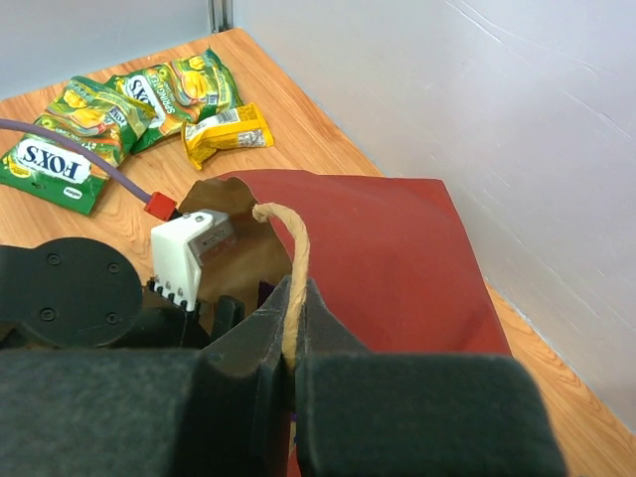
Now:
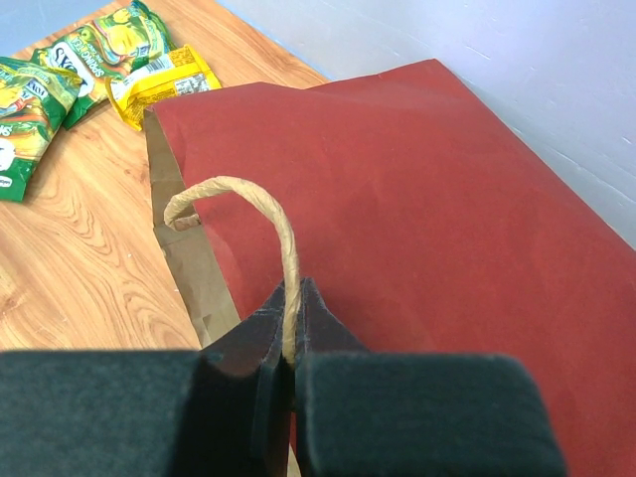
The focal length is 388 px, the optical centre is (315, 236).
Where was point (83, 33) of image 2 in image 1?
[161, 71]
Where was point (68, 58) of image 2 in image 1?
[144, 91]
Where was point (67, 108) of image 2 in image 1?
[138, 137]
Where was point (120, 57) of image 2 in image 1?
[191, 100]
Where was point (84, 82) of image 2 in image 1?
[156, 116]
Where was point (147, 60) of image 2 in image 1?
[215, 108]
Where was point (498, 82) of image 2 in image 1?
[511, 204]
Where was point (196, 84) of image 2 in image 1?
[254, 138]
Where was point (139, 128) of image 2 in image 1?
[199, 167]
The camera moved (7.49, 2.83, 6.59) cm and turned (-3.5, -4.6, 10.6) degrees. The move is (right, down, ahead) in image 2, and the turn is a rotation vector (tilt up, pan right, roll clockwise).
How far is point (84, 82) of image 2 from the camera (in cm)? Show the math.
In image 1: (156, 116)
Lens distortion: small
Without the rotation = (156, 116) rotated by (3.5, 4.6, -10.6) degrees = (168, 122)
Disparity in x = 168 - 84 = 84 px
Pixels from centre = 168 - 315 = -147 px
Depth = (focal length × move right - pixels from centre × move ahead) / disparity = (388 × 7.49 - (-147) × 6.59) / 84 = (2906.12 - (-968.73)) / 84 = 3874.85 / 84 = 46.1 cm
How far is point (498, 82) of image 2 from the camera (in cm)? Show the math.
In image 1: (511, 204)
Lens distortion: small
Without the rotation = (511, 204) rotated by (3.5, 4.6, -10.6) degrees = (542, 138)
Disparity in y = 138 - 82 = 56 px
Pixels from centre = 138 - 236 = -98 px
Depth = (focal length × move down - pixels from centre × move ahead) / disparity = (388 × 2.83 - (-98) × 6.59) / 56 = (1098.04 - (-645.82)) / 56 = 1743.86 / 56 = 31.1 cm
